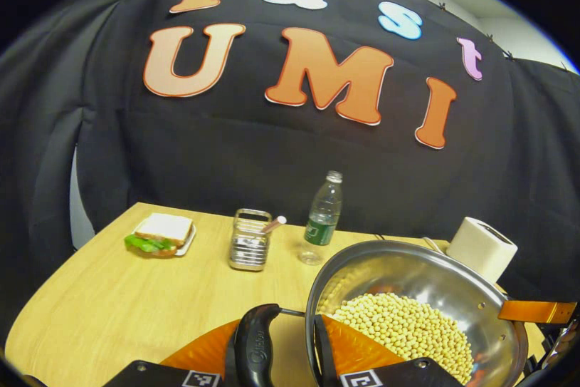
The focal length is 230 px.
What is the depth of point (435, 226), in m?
0.821
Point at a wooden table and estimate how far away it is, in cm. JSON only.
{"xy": [107, 304], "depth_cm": 25.7}
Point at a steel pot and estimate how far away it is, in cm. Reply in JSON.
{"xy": [435, 283], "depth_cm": 23.9}
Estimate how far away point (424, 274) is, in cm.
24.7
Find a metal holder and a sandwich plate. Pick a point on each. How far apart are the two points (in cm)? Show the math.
Metal holder: pixel (249, 240), depth: about 43.8 cm
Sandwich plate: pixel (161, 234), depth: about 41.1 cm
Offset in the image plane: about 17.7 cm
Depth offset = 43.8 - 41.1 = 2.7 cm
Total distance = sqrt(offset in the image plane^2 + depth offset^2) = sqrt(17.7^2 + 2.7^2) = 17.9 cm
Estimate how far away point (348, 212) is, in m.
0.773
